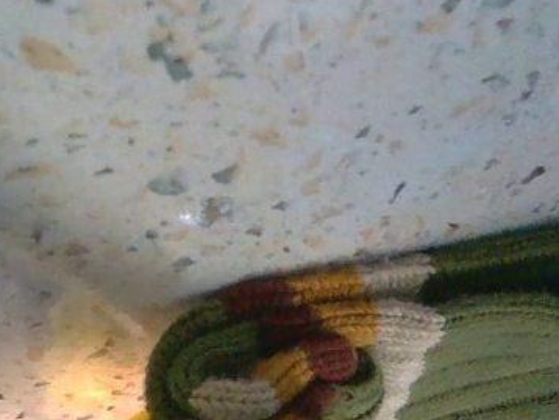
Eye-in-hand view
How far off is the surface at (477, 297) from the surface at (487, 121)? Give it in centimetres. 3.2 centimetres
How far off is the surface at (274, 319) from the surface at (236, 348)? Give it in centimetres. 0.6 centimetres
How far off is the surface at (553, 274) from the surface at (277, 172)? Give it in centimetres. 5.7 centimetres
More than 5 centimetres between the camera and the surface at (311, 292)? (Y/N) Y
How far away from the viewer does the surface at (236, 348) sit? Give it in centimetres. 8.2 centimetres
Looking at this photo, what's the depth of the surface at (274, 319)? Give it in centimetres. 8.2 centimetres
